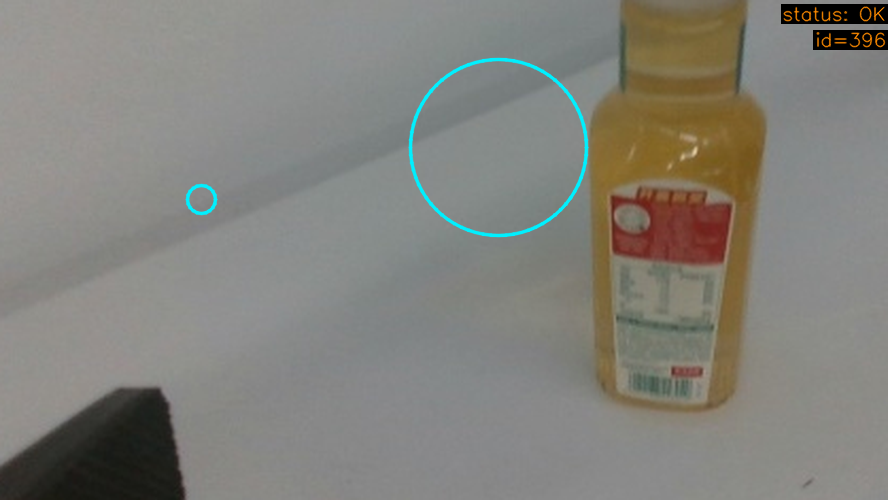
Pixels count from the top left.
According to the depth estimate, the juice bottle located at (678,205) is 12.7 inches from the camera.
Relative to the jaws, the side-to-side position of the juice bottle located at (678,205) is 2.0 inches to the right.
